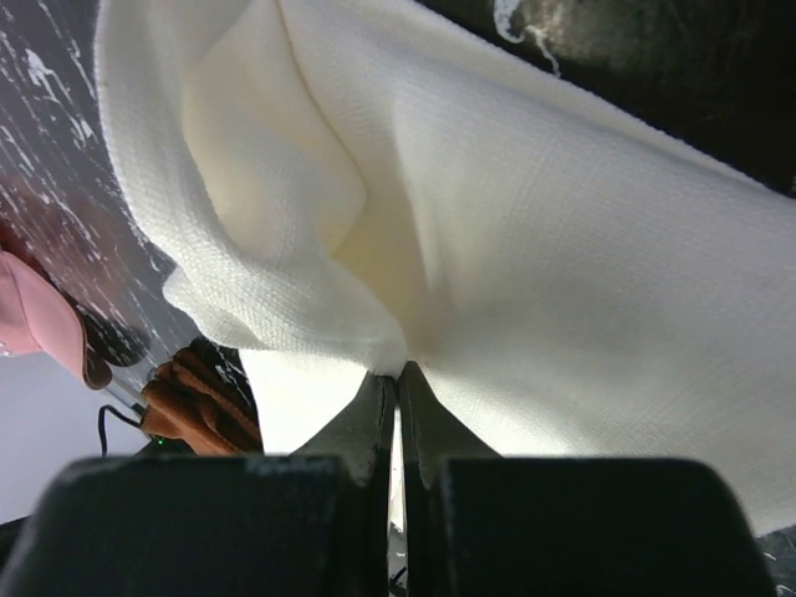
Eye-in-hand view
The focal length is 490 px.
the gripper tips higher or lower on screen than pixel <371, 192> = lower
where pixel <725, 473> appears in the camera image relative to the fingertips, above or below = below
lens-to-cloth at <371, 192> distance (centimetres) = 12
